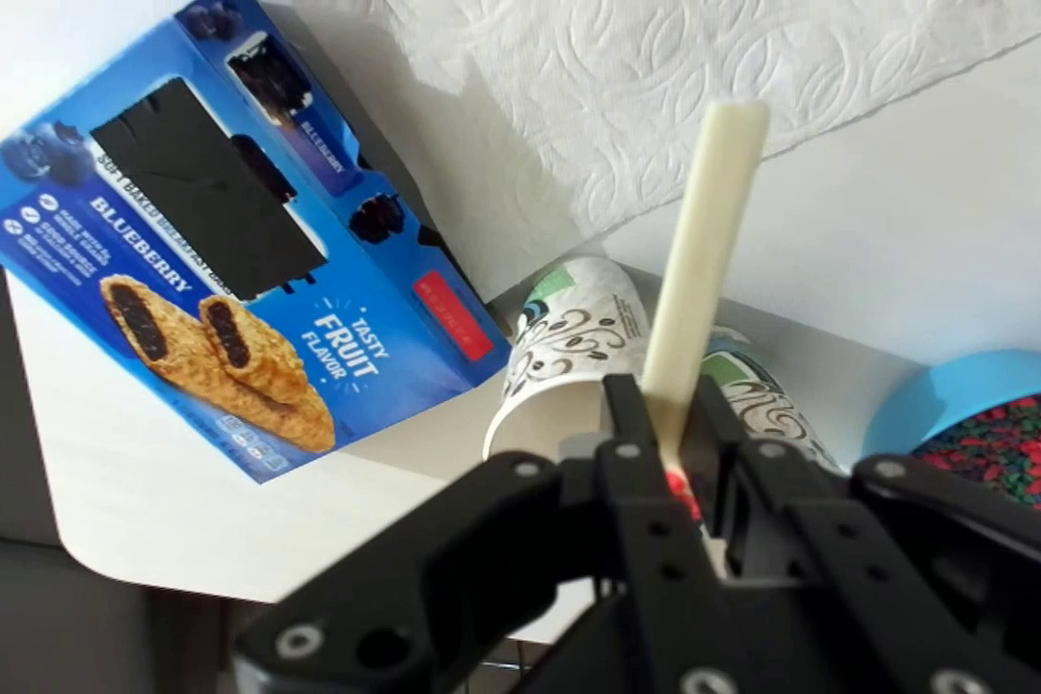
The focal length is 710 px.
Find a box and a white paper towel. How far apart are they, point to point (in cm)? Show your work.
Box: pixel (181, 203), depth ≈ 28.8 cm
White paper towel: pixel (533, 99), depth ≈ 30.3 cm
Offset across the image ≈ 15.1 cm
Depth offset = 30.3 - 28.8 = 1.5 cm
Distance = sqrt(offset across the image^2 + depth offset^2) = sqrt(15.1^2 + 1.5^2) = 15.2 cm
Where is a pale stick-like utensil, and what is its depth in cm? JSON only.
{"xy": [717, 184], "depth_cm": 13.1}
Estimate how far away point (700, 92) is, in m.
0.303
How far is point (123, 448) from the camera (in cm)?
43.3
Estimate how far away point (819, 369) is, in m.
0.394
